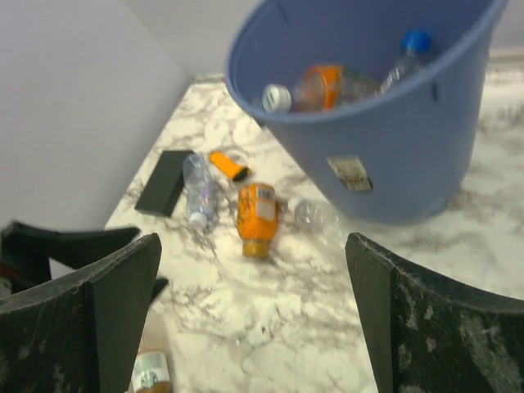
> Camera view: the blue bin seen at <410, 135> left or right of the gripper?
right
> How deep is the blue bin seen at <410, 135> relative to the fingertips, in the gripper's pointing direction? [metres]
about 0.121 metres
> How much further along its pointing direction must the tool tip go to reach the level of the orange-labelled plastic bottle seen at <257, 220>? [metres]
about 0.216 metres
